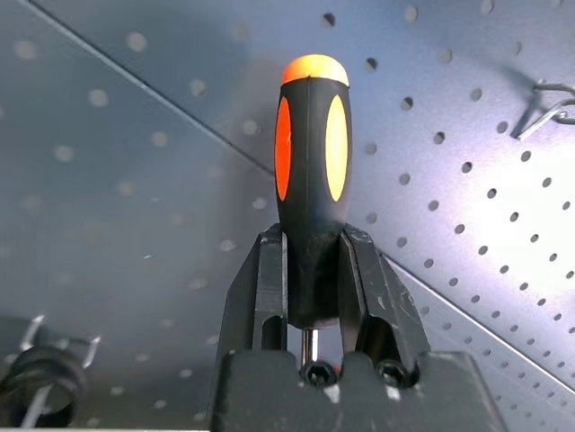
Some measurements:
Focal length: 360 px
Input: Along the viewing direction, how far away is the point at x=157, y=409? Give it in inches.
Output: I'd say 7.6 inches.
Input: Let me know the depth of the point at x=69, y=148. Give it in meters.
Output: Roughly 0.132 meters from the viewpoint.
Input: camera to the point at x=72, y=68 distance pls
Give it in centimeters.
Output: Estimated at 12.3 centimeters.
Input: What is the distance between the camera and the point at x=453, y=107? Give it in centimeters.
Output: Looks like 16.4 centimeters.
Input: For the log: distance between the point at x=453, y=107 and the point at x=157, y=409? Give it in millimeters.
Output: They're about 218 millimeters apart.
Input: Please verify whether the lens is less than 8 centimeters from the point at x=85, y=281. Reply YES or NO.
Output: NO
